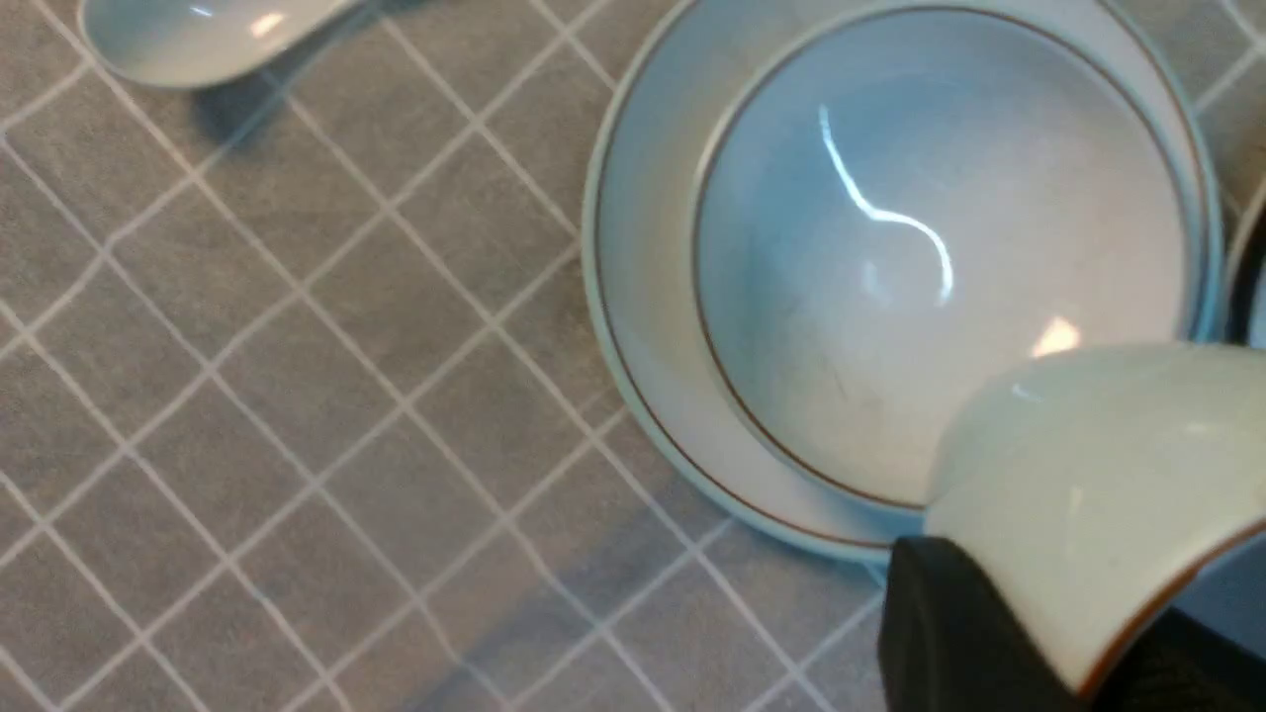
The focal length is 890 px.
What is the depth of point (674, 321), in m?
0.271
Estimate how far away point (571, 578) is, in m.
0.286
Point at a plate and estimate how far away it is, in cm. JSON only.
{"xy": [938, 209], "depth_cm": 26.0}
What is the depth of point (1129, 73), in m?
0.253
